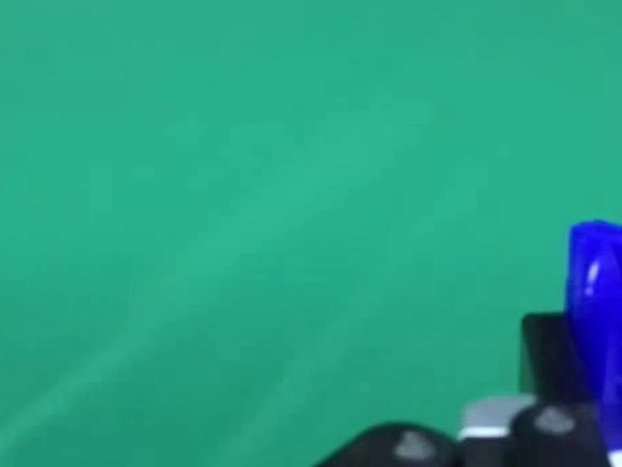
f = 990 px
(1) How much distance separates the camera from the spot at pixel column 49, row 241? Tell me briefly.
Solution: I'd estimate 50.4 cm.
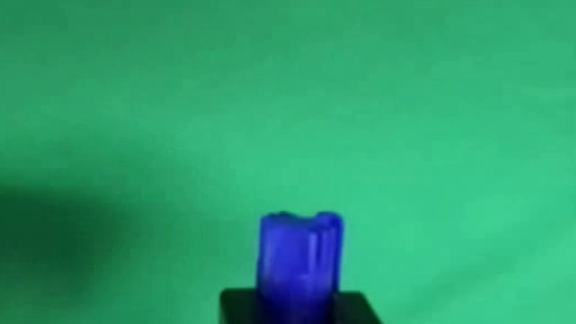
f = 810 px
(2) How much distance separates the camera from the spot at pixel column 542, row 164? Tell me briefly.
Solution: I'd estimate 29.0 cm.
